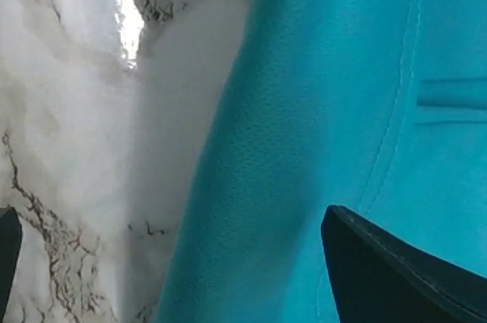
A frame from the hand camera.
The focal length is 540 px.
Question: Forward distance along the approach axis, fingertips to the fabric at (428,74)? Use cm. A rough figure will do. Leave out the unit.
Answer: 7

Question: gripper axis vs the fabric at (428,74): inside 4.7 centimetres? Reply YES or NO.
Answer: NO

